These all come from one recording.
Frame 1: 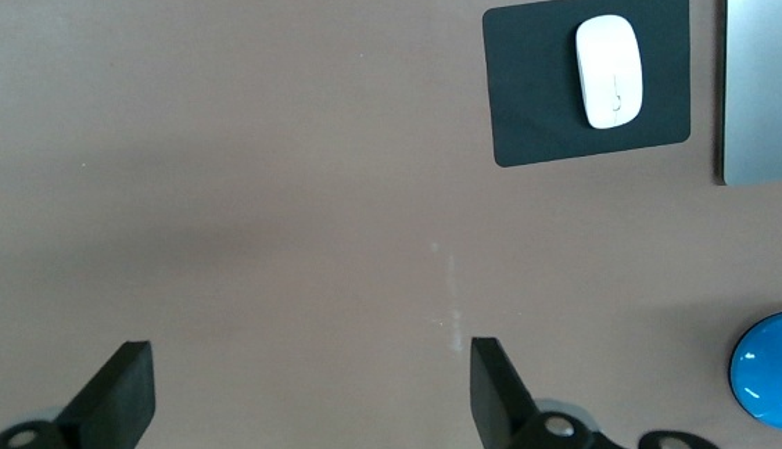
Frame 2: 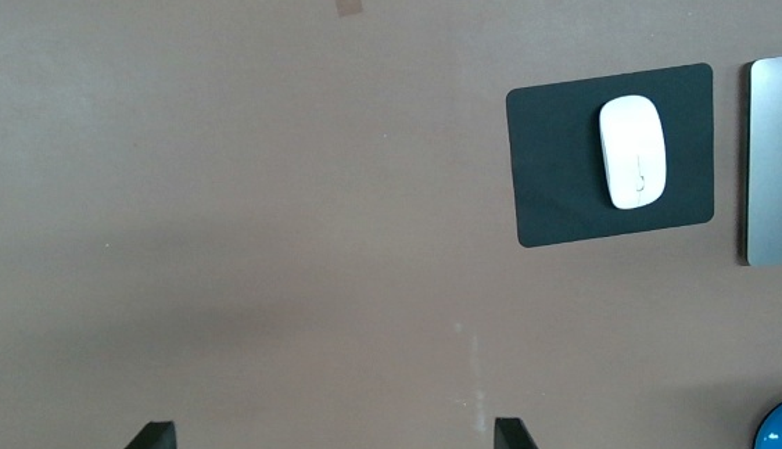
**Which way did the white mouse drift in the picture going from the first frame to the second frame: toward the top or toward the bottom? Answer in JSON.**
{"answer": "toward the bottom"}

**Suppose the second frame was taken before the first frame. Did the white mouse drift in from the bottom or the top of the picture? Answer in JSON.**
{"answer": "the bottom"}

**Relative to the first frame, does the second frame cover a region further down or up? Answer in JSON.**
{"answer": "up"}

